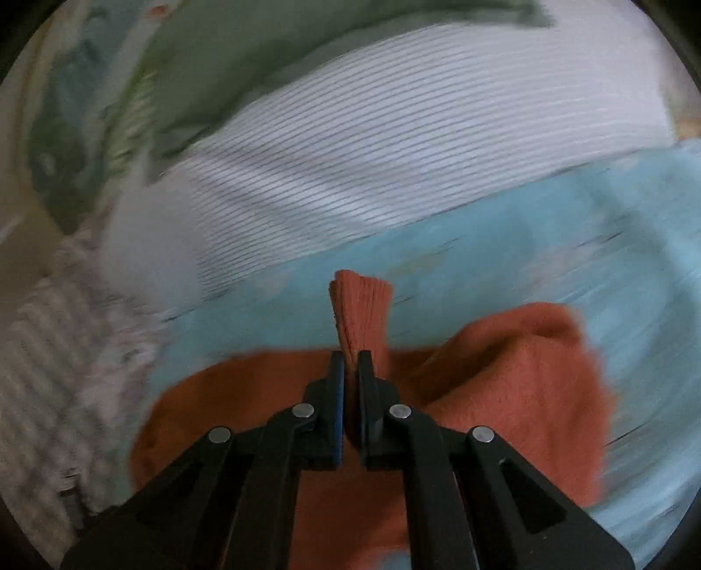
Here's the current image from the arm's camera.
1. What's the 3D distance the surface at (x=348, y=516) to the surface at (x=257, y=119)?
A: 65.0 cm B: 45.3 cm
B
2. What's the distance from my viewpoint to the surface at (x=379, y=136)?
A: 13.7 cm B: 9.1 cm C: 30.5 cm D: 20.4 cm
C
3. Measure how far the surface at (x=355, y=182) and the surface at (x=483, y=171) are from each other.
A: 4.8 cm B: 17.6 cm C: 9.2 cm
B
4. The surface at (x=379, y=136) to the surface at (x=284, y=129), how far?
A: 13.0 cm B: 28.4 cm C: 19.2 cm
A
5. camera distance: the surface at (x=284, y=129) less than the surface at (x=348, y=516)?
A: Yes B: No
B
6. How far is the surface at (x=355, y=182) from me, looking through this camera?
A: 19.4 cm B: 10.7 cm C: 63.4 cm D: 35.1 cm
D
